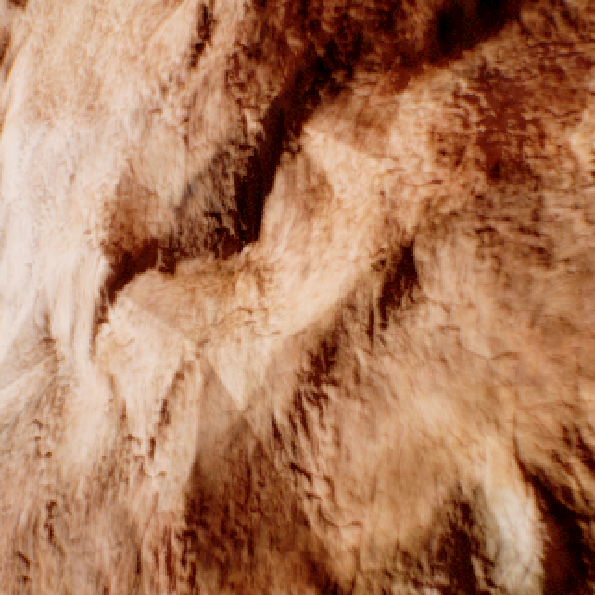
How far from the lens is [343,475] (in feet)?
7.96

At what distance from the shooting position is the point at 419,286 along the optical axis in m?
2.23

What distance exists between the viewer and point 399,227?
8.07 feet

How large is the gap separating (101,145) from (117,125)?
23 centimetres

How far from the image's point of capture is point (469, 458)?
208cm

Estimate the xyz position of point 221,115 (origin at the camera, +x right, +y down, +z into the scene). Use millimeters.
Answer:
(-449, -1050, 3450)

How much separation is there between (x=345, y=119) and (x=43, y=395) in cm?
282

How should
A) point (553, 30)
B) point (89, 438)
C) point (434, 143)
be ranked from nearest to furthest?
point (434, 143) < point (553, 30) < point (89, 438)

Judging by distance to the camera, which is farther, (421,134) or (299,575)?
(421,134)

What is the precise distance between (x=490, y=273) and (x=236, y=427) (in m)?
1.39

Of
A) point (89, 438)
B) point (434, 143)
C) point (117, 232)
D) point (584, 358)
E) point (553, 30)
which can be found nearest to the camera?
point (584, 358)

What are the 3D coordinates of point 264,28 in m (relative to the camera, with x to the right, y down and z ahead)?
(-0.20, -1.52, 3.39)

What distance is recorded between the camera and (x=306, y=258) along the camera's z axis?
9.25 feet

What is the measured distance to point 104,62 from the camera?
184 inches

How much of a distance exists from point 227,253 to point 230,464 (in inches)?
49.4

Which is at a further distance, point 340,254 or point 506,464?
point 340,254

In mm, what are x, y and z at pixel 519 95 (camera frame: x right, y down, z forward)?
(941, -858, 2596)

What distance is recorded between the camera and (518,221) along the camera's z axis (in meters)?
2.18

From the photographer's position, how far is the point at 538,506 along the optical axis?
6.41 feet

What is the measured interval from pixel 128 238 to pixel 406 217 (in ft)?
6.59

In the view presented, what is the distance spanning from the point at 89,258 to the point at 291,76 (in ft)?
5.91

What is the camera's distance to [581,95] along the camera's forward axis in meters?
2.49
